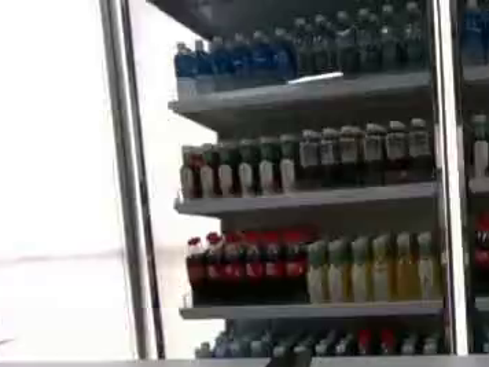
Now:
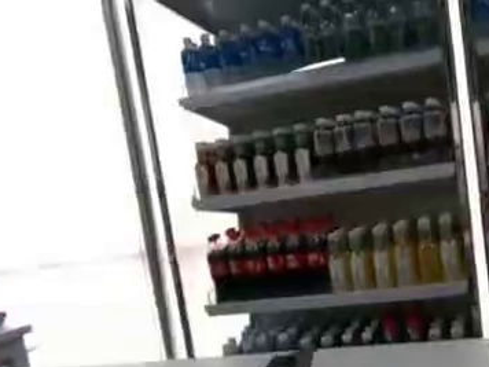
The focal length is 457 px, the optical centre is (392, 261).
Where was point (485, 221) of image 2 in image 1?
[463, 242]
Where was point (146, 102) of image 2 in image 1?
[135, 102]
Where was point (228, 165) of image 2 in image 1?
[213, 170]
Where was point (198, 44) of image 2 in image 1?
[192, 50]
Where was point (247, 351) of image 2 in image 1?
[221, 356]
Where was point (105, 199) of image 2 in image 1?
[87, 196]
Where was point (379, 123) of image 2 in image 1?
[365, 139]
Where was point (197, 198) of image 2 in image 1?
[180, 201]
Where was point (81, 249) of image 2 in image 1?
[58, 244]
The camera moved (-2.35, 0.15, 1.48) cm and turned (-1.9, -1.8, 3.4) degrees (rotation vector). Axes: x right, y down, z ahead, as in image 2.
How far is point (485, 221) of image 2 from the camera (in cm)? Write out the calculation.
Same point in image 1: (463, 242)
Lens distortion: small
Without the rotation = (463, 242) rotated by (1.9, 1.8, -3.4) degrees = (476, 222)
Disparity in x = 476 - 485 = -9 px, too small to triangulate
Depth ~ 123.8 cm
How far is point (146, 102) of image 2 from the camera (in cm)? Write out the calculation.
Same point in image 1: (135, 102)
Lens distortion: small
Without the rotation = (135, 102) rotated by (1.9, 1.8, -3.4) degrees = (141, 103)
Disparity in x = 141 - 146 = -5 px, too small to triangulate
Depth ~ 140.2 cm
